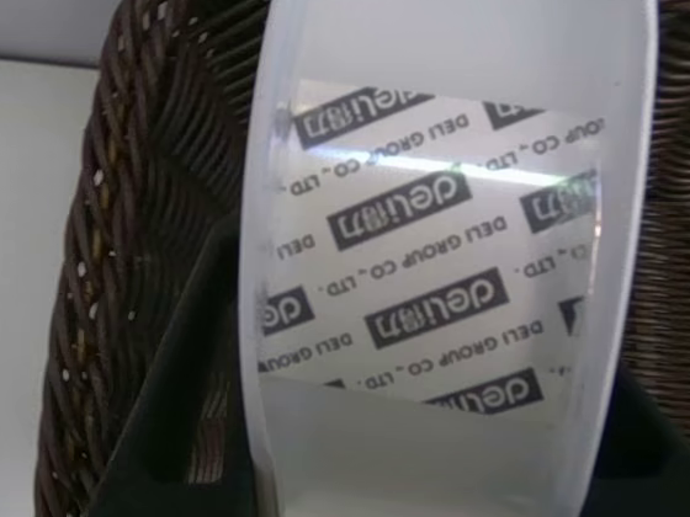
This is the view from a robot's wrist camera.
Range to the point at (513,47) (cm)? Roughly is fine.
About 8 centimeters

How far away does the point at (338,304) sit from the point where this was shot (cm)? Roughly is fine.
About 8 centimeters

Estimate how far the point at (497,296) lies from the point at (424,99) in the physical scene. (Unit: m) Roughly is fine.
About 0.02 meters

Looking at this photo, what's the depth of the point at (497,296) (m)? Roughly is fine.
About 0.08 meters

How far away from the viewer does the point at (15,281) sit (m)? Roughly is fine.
About 0.29 meters

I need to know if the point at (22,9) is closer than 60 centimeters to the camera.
Yes

